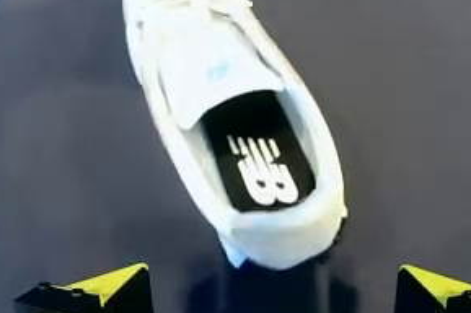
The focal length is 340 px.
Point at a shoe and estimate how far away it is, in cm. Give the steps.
Location: (222, 95)
Opposite edges: (162, 143), (295, 70)
Size in pixels = sqrt((295 - 162)**2 + (143 - 70)**2) = 152 px
True size ~ 8.3 cm
Depth = focal length * true size / size in pixels = 340 * 8.3 / 152 = 18.6 cm
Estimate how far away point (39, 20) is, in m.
0.307
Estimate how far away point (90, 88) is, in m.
0.284
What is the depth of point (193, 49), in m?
0.188
